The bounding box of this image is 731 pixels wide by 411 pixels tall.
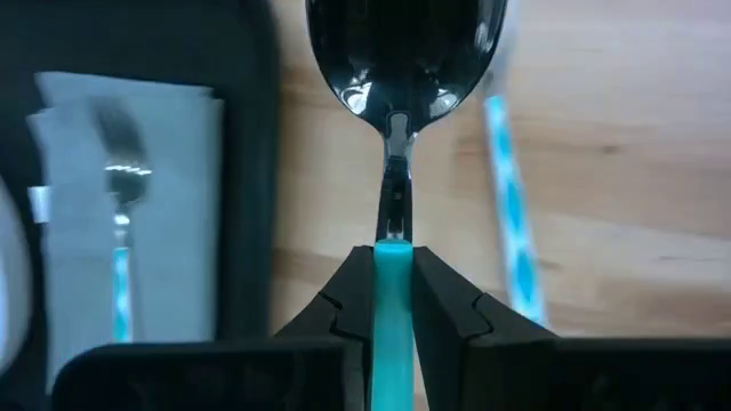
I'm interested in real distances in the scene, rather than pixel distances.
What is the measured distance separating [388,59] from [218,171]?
0.465ft

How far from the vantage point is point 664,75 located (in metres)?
0.156

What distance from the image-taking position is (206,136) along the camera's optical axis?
0.211 m

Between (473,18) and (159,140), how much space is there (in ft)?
0.650

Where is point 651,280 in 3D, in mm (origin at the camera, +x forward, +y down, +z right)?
(170, 34, 133)

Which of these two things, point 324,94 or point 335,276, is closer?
point 335,276

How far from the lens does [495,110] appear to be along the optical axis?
0.170 m

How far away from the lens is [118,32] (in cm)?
21.8

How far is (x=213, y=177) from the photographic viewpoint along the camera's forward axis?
0.707 ft

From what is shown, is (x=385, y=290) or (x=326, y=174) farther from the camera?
(x=326, y=174)

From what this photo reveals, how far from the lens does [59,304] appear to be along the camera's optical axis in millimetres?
250

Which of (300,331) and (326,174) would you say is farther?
(326,174)

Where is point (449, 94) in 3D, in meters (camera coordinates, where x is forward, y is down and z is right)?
(0.115, -0.035, 0.027)

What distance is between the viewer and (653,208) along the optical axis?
16.5cm

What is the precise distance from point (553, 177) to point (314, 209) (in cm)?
12.2

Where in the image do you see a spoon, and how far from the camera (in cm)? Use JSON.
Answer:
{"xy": [400, 70], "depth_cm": 11.1}

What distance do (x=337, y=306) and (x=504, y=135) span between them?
0.433 ft

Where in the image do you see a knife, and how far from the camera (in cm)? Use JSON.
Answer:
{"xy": [508, 206], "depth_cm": 17.4}

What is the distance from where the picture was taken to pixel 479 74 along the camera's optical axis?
0.371 feet
